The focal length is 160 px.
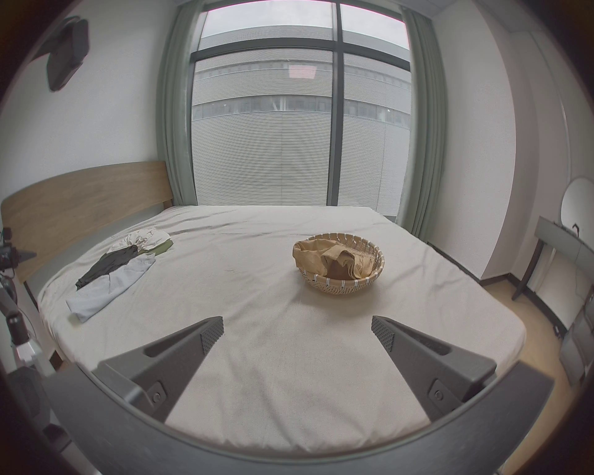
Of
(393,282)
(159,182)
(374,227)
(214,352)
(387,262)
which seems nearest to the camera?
(214,352)

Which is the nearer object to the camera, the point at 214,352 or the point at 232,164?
the point at 214,352

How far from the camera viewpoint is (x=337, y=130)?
1184mm

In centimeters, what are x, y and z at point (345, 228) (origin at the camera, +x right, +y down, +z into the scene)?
(28.2, -5.8, 89.3)

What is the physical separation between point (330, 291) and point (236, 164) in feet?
4.648

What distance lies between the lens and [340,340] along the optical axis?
289 millimetres

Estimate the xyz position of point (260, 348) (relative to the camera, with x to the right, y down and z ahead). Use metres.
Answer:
(-0.072, 0.217, 0.275)

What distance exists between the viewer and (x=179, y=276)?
46.4 cm

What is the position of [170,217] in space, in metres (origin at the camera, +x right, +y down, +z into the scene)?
(-0.955, -0.154, 1.018)

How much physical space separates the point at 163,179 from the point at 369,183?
1948 mm

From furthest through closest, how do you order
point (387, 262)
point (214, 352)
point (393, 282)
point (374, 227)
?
point (374, 227) > point (387, 262) > point (393, 282) > point (214, 352)

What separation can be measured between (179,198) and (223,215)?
71.3 cm

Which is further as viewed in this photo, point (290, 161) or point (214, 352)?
point (290, 161)

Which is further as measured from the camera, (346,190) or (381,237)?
(346,190)

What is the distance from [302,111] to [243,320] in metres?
1.602

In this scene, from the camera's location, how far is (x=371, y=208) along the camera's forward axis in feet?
4.815

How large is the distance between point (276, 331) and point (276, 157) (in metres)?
1.408

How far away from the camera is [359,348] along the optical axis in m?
0.269

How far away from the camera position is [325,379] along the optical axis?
0.217m

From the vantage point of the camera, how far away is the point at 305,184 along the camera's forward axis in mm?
1458

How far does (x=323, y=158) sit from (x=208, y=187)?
44.85 inches

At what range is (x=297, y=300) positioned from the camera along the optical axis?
39.3 centimetres

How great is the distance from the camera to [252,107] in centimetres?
117.4
